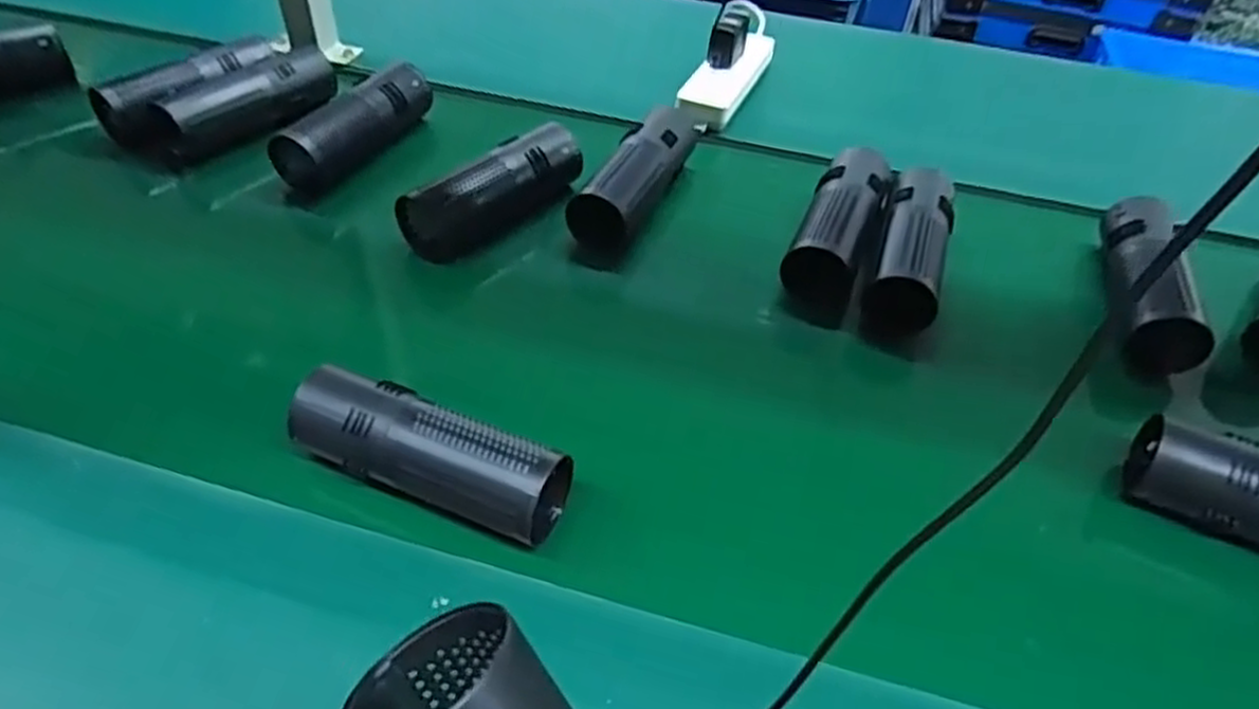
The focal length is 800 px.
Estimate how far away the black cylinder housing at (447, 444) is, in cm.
46.6
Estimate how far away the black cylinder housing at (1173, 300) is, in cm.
63.0
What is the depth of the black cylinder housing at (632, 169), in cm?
69.8
